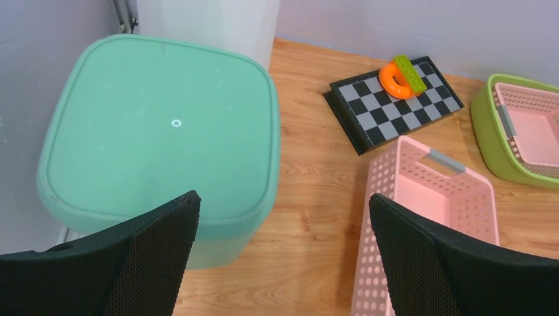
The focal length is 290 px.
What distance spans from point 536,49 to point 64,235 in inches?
41.63

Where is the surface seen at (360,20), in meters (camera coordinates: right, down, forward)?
(0.166, -0.306, 0.616)

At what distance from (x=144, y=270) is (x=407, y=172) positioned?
0.506m

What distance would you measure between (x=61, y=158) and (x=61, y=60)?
28.4cm

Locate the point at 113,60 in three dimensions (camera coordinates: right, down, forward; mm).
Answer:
(-144, -85, 238)

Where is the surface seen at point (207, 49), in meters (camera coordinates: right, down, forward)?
(-0.072, -0.105, 0.267)

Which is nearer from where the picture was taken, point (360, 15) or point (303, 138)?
point (303, 138)

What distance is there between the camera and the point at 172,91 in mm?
242

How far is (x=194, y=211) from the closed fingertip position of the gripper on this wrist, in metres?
0.045

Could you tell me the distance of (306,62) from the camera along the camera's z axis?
64.7 centimetres

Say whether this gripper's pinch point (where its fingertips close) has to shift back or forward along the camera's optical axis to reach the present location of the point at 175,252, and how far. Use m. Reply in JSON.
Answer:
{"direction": "back", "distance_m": 0.035}

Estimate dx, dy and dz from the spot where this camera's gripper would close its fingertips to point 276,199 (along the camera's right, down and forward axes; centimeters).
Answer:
(-1.3, 4.9, 35.5)

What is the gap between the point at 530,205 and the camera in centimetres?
66.1

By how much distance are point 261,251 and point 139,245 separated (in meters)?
0.394

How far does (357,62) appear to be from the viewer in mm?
690

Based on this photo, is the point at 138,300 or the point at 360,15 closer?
the point at 138,300

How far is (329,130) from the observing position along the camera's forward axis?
591 millimetres

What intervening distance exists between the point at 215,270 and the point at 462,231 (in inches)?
16.53

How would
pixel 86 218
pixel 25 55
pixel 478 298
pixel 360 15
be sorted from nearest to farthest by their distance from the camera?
1. pixel 478 298
2. pixel 86 218
3. pixel 25 55
4. pixel 360 15

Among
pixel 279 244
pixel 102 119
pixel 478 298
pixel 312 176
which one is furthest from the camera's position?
pixel 312 176

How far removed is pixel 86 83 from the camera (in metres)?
0.224

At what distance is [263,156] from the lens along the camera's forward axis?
241mm

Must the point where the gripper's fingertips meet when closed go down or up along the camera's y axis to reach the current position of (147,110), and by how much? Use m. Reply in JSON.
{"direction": "up", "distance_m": 0.059}

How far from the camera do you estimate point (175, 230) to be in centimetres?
11.4

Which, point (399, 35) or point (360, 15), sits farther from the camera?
point (399, 35)

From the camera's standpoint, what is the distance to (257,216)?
224 mm

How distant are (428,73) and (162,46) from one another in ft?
2.096
